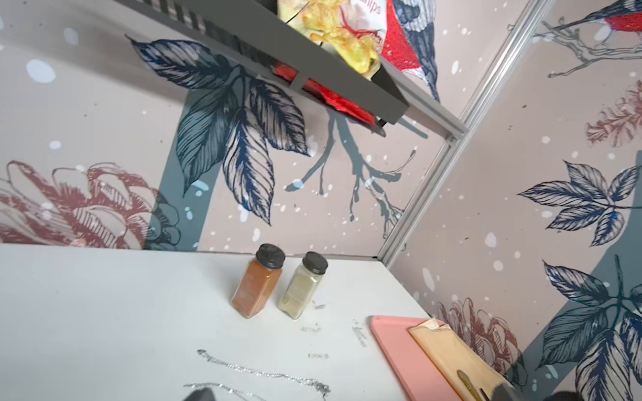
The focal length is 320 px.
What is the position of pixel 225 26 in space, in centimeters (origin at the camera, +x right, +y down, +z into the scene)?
(-8.8, -15.4, 32.7)

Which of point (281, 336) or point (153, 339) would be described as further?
point (281, 336)

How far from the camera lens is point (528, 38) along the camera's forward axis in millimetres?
773

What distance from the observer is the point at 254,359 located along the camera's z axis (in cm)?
44.9

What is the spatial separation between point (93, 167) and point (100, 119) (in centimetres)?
6.6

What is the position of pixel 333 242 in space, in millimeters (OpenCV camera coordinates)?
(38, 106, 850)

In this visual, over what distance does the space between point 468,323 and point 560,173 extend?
0.401 m

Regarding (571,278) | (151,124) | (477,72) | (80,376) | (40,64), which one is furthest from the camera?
(477,72)

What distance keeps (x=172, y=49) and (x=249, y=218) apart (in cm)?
30.6

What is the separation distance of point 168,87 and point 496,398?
51.5 centimetres

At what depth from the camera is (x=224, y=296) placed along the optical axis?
0.527 meters

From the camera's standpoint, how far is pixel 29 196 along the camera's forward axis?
1.494 feet

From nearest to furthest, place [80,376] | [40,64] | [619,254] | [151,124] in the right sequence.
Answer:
[80,376] → [40,64] → [151,124] → [619,254]

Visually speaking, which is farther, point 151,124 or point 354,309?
point 354,309

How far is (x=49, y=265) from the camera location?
1.434 feet

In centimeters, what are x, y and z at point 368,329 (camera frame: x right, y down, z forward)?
(9.7, 24.3, 62.8)

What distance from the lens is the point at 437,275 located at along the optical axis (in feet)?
2.839

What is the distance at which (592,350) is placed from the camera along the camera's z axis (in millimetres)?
589

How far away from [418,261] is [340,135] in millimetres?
446

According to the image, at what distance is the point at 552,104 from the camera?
709 millimetres

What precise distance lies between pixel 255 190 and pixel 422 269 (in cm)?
53.6

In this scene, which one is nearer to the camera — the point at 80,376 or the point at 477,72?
the point at 80,376

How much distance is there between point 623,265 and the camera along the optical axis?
0.571 m
